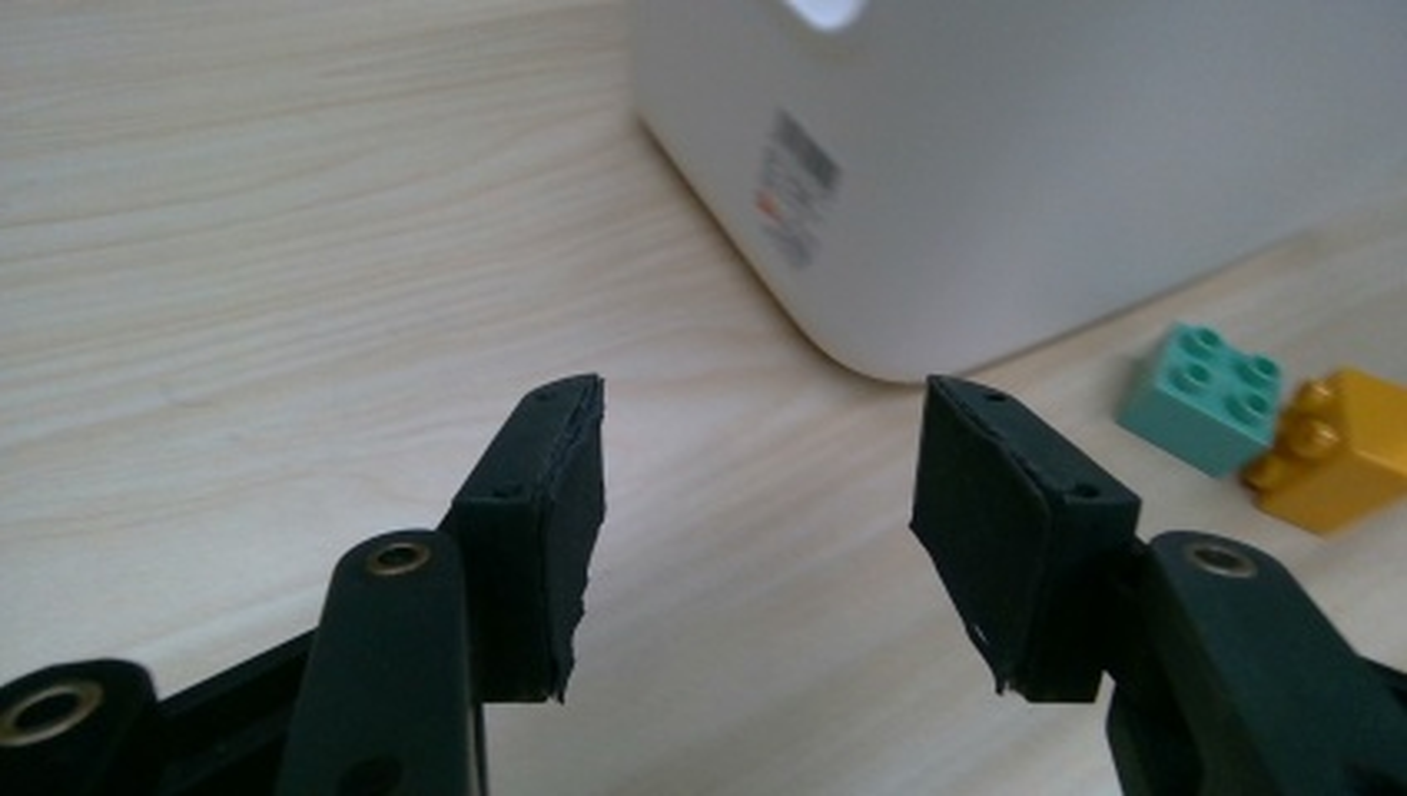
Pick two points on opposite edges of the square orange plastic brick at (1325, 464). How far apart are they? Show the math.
Physical size ≈ 4.1 cm
Edge pixels: (1325, 379), (1325, 532)
Size in the image = 532 - 379 = 153 px
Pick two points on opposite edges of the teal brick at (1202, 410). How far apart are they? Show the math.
Physical size ≈ 3.6 cm
Edge pixels: (1180, 456), (1233, 349)
Size in the image = √((1233 - 1180)² + (456 - 349)²) = 119 px
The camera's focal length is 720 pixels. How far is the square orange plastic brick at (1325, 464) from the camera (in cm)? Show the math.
Distance = focal length · physical size / size in the image = 720 · 4.1 / 153 = 19.3 cm
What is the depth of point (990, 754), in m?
0.152
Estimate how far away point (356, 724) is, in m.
0.046
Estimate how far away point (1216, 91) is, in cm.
13.1
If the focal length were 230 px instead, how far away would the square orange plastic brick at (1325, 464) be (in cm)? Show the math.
Distance = focal length · physical size / size in the image = 230 · 4.1 / 153 = 6.2 cm
